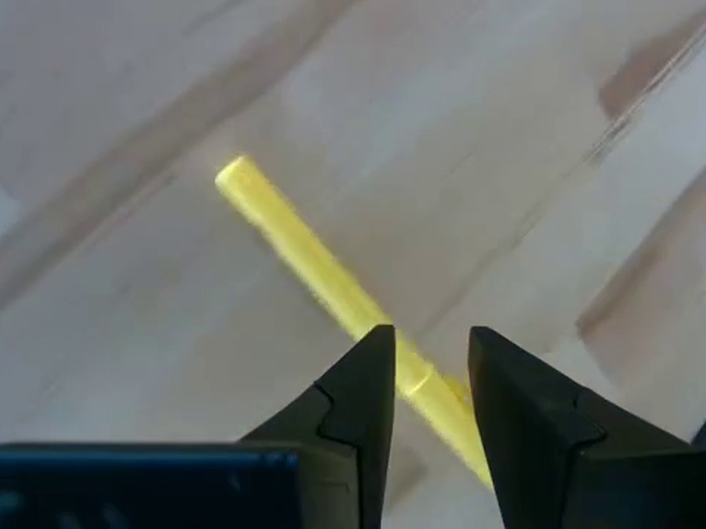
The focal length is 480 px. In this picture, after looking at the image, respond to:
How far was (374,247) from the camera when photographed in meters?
0.136

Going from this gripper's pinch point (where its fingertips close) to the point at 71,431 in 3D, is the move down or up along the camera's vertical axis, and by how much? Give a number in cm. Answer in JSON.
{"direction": "down", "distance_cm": 1.9}

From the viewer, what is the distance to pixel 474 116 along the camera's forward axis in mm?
142

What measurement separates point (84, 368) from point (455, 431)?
10.2cm

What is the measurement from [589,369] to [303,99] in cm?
14.2

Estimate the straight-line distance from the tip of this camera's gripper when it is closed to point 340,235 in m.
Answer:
0.044

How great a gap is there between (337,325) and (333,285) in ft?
0.044

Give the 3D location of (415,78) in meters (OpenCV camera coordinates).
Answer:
(0.018, -0.053, 0.134)

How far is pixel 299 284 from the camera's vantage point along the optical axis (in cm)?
13.0

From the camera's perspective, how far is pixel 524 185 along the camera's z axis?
0.152 metres

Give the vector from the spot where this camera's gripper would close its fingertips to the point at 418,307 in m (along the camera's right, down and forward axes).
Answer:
(0.000, -0.007, 0.036)

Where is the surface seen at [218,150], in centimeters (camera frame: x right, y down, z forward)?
(-3.2, -2.8, 11.9)

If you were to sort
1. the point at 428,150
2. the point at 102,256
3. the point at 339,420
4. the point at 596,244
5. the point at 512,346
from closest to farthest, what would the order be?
the point at 339,420, the point at 512,346, the point at 102,256, the point at 428,150, the point at 596,244

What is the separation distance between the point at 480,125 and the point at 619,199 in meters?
0.068

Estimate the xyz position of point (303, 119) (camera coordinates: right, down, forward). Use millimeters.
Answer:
(-12, -37, 125)

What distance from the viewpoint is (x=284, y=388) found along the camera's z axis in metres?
0.133

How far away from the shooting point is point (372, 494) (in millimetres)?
71

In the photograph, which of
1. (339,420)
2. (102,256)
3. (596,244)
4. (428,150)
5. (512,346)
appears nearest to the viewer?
(339,420)

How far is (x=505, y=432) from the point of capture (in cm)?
8.0

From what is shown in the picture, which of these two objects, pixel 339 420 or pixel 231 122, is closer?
pixel 339 420

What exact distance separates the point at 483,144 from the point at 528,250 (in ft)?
0.129

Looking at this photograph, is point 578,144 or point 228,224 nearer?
point 228,224

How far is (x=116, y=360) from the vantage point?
0.117 m

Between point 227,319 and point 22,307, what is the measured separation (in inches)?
1.68

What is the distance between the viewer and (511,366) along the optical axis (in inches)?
3.16

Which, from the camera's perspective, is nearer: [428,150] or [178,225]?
[178,225]

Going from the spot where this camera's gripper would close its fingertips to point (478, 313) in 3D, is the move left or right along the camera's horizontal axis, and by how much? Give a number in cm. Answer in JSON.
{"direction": "right", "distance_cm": 2.1}
